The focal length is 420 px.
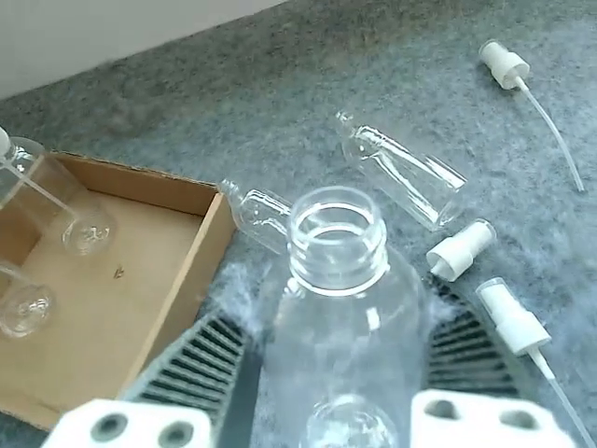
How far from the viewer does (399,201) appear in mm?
296

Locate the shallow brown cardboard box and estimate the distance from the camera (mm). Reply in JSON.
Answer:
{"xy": [201, 270], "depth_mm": 260}

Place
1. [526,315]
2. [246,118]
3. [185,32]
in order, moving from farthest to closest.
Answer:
[185,32] → [246,118] → [526,315]

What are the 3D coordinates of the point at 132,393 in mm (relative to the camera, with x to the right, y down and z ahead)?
(-33, 34, 85)

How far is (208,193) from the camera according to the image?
0.278 metres

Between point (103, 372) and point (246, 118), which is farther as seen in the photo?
point (246, 118)

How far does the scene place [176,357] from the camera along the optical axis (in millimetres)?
96

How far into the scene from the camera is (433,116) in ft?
1.083

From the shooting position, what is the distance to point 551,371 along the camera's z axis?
0.755 ft

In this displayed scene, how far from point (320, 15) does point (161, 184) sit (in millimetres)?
238

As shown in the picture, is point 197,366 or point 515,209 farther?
point 515,209

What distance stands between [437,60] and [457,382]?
1.091ft

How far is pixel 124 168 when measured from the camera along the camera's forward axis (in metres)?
0.292

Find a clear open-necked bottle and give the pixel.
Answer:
(336,234)

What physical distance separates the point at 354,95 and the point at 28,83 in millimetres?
307

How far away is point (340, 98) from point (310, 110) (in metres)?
0.028

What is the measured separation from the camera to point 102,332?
27.5 cm

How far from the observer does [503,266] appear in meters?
0.263

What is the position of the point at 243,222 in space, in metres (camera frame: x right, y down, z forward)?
(-0.039, 0.000, 0.303)

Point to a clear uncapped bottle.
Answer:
(256, 213)
